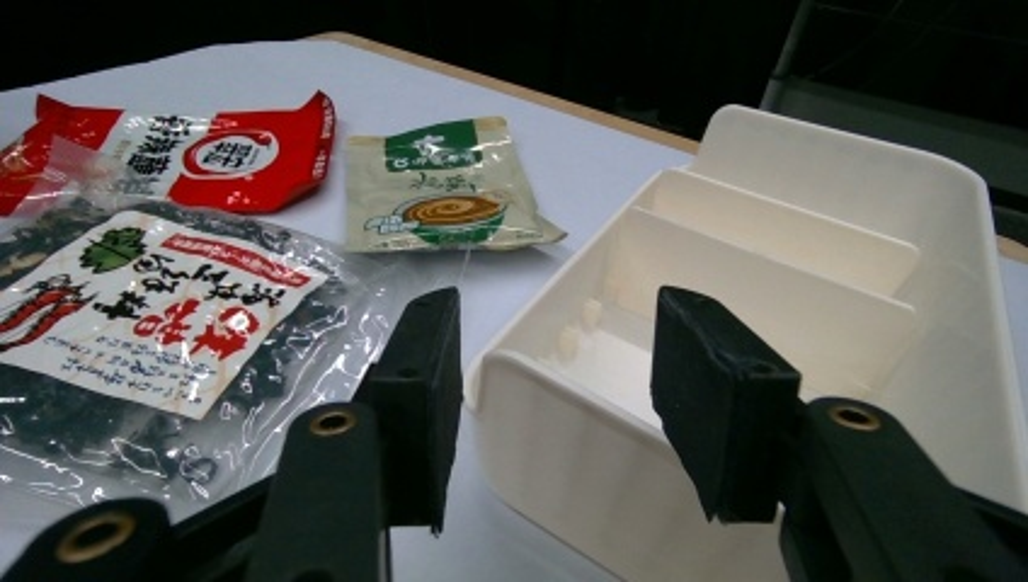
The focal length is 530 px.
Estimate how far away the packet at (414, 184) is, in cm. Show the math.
Physical size: about 12.9 cm
Endpoints: (349, 186), (528, 182)
Size in pixels = sqrt((528 - 349)^2 + (186 - 182)^2) = 179 px
Distance from the camera = focal length * physical size / size in pixels = 530 * 12.9 / 179 = 38.2 cm
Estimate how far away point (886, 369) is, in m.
0.221
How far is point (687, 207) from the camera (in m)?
0.292
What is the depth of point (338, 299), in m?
0.269
